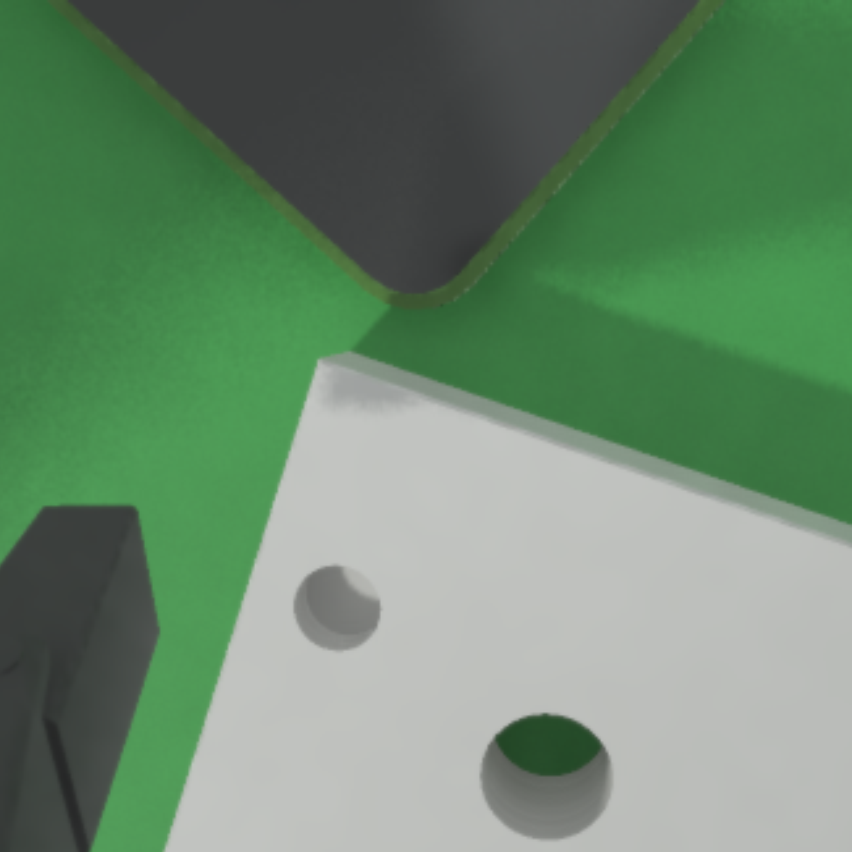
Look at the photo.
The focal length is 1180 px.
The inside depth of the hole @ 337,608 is 0.3in.
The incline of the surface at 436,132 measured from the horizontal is 0°.
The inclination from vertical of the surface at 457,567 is 90°.
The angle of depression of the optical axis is 81°.
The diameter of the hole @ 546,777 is 0.7in.
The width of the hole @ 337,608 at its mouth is 0.4in.
